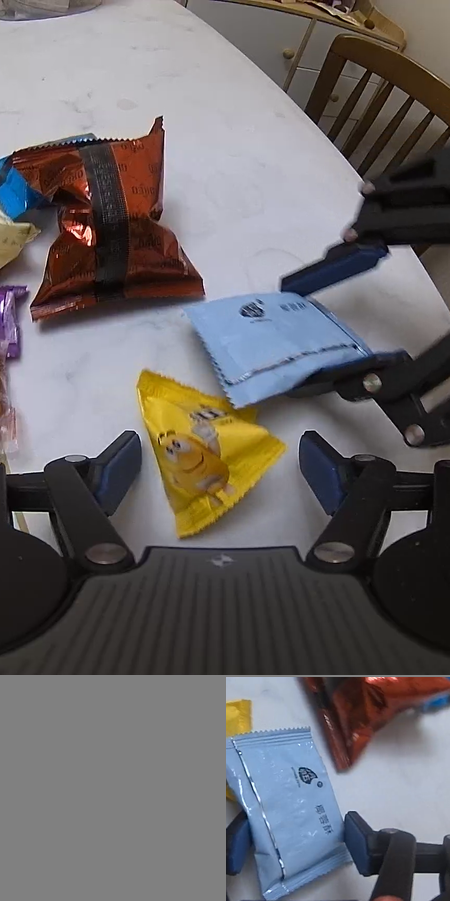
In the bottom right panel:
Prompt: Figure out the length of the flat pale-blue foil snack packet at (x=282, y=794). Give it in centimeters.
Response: 7.5 cm

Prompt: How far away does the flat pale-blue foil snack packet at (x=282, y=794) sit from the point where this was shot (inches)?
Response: 5.4 in

